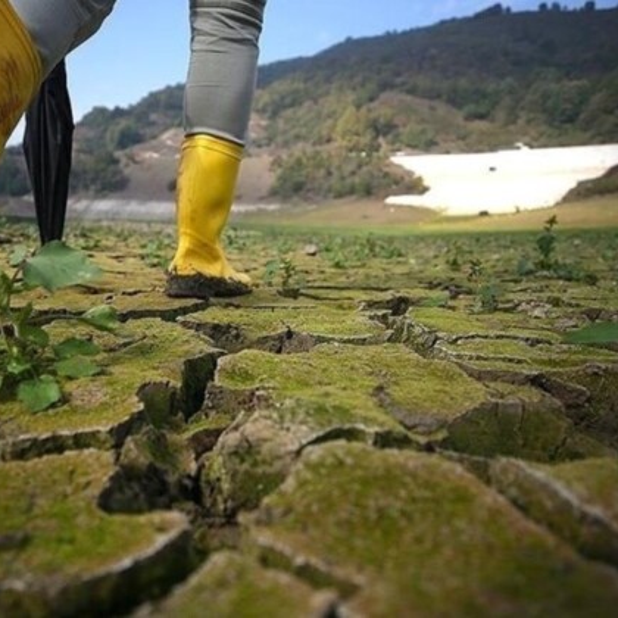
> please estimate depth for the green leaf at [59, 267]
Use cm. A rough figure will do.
86 centimetres
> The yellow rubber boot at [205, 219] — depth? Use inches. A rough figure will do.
61 inches
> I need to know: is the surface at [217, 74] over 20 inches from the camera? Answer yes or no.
Yes
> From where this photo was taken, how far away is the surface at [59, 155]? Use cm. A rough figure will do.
183 centimetres
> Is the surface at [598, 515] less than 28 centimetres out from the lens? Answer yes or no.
No
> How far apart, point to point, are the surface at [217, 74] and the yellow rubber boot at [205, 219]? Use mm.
265 millimetres
